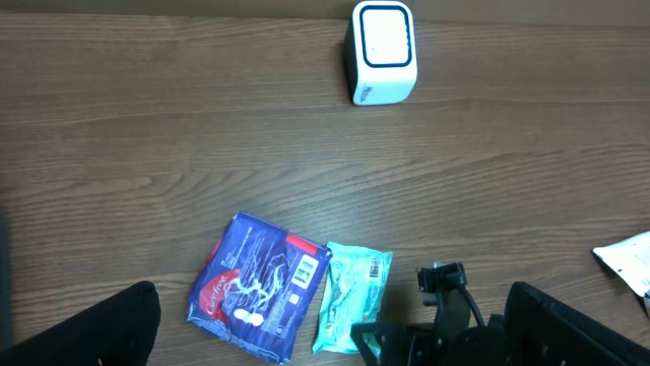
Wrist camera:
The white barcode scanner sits 0.450 m from the camera.
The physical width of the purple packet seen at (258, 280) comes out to 0.117 m.
